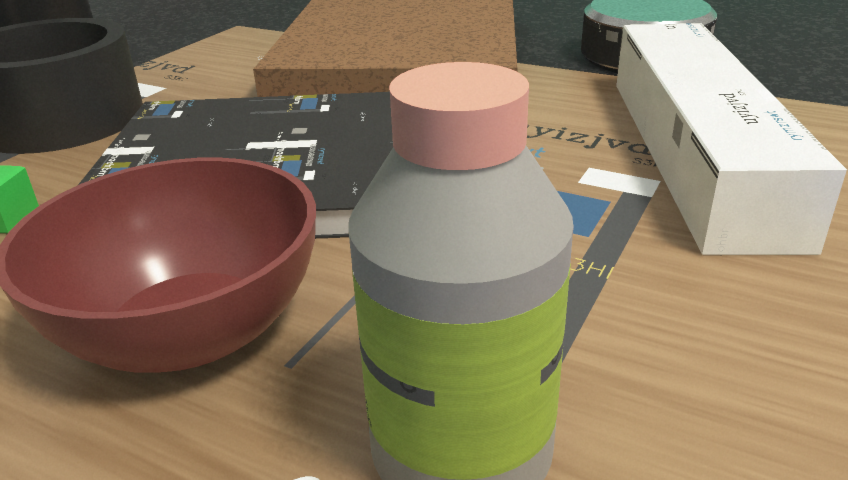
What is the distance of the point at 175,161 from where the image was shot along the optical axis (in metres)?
0.28

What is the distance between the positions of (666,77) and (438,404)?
24.7 cm

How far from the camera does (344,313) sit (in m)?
0.27

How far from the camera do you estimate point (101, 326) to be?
202mm

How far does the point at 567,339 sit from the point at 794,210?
10.7 centimetres

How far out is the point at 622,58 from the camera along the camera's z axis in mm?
436

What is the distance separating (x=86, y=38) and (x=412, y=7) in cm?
23.0

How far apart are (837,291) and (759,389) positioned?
69mm

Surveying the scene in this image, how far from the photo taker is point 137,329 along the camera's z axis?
0.667ft

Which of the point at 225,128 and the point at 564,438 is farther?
the point at 225,128

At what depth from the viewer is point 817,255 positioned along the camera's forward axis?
29.1 centimetres

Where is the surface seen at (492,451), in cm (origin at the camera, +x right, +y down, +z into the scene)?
(1.7, 5.2, 18.0)

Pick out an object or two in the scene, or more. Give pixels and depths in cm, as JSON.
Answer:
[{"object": "bottle", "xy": [461, 283], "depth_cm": 15.2}]

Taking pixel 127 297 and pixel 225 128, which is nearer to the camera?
pixel 127 297

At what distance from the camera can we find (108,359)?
0.705ft

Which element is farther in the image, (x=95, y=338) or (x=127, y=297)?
(x=127, y=297)

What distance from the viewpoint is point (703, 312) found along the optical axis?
26.2cm

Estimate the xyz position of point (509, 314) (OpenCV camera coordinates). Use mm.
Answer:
(19, 16, 159)
